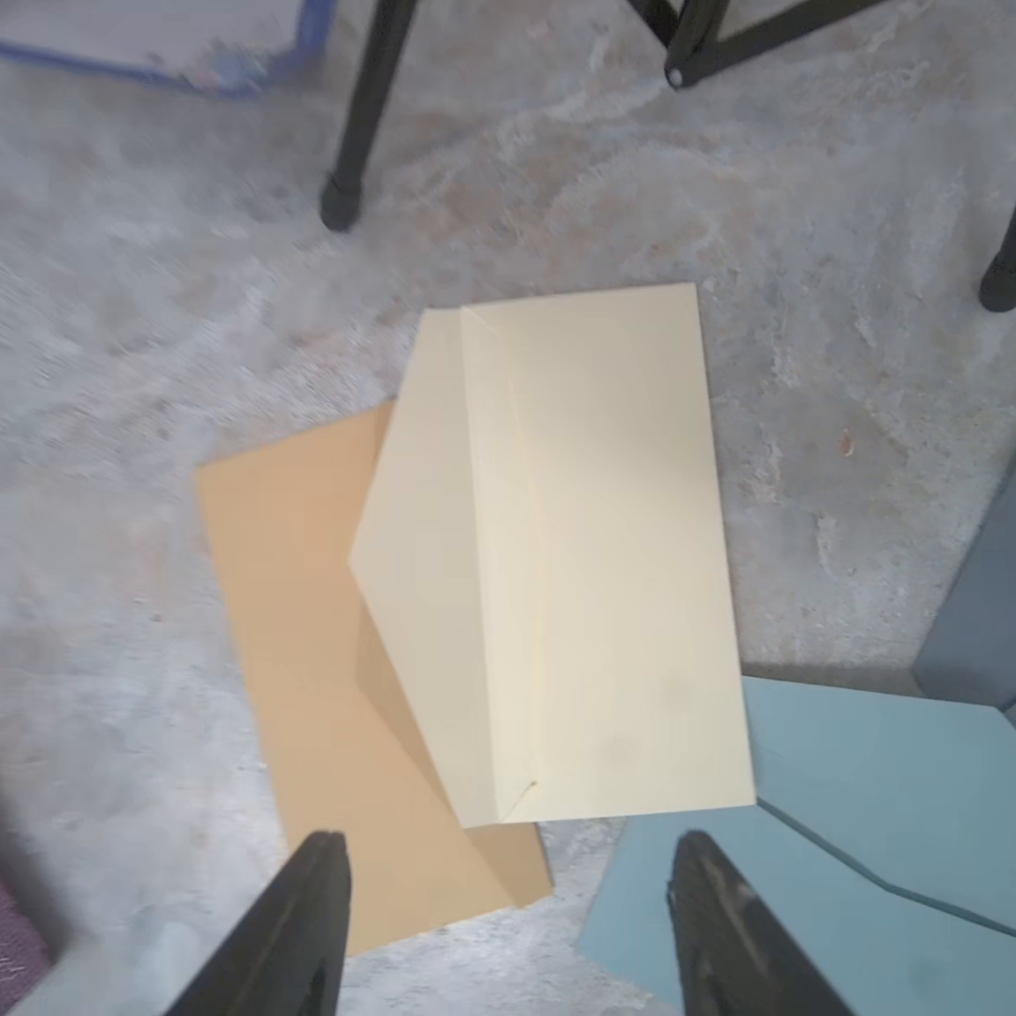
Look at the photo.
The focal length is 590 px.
object width the cream envelope at pixel (538, 546) = 6.7 inches
viewer distance to the cream envelope at pixel (538, 546) = 10.9 inches
sensor-to-brown envelope at pixel (355, 782) distance = 10.7 inches
